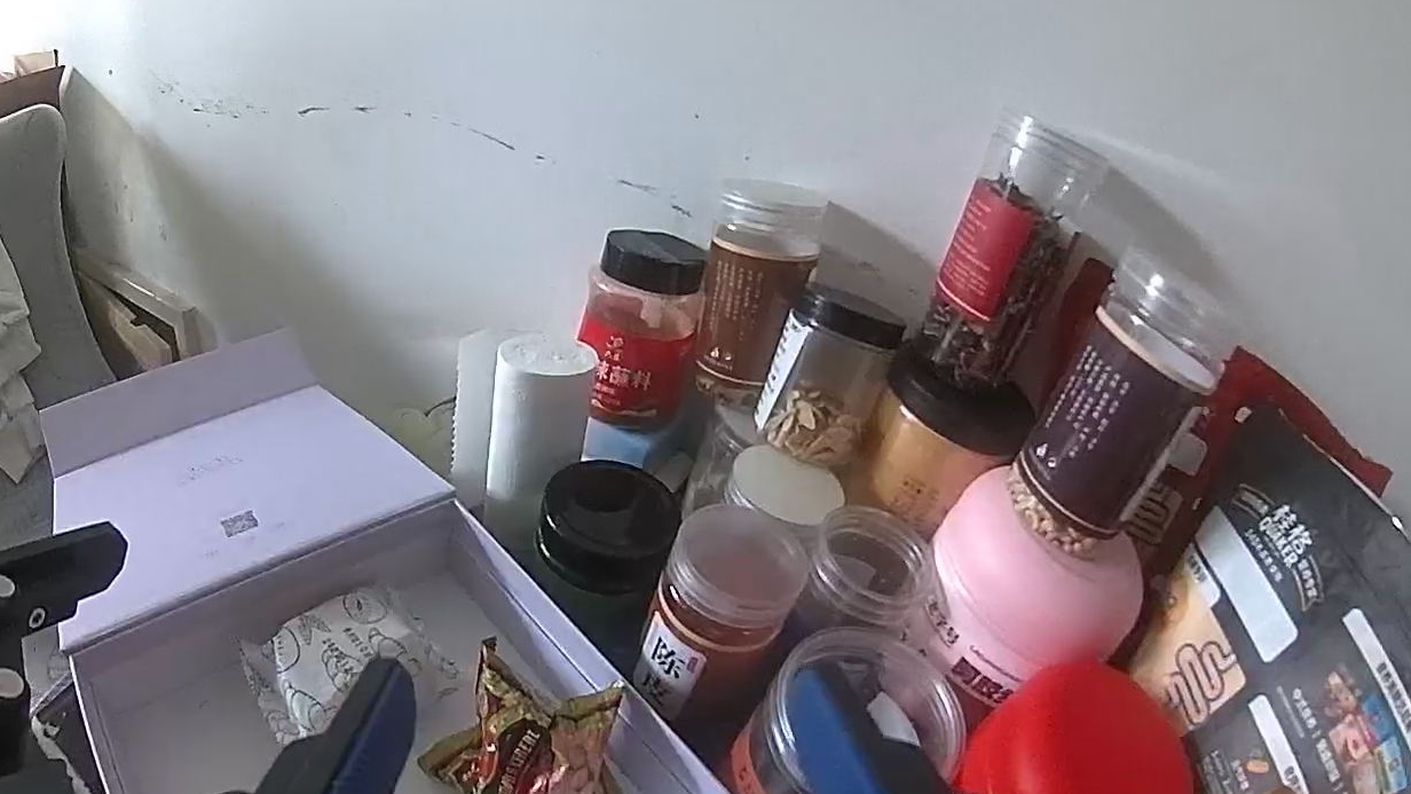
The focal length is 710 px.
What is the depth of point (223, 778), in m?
0.282
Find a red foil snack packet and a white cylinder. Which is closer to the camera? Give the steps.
Red foil snack packet: at (533, 760), depth ≈ 28.1 cm
White cylinder: at (538, 387), depth ≈ 36.7 cm
Compare the depths: 28.1 < 36.7
Closer: red foil snack packet
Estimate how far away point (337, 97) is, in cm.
52.6
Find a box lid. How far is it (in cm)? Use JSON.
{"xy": [227, 464], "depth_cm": 39.7}
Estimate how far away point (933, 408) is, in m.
0.317
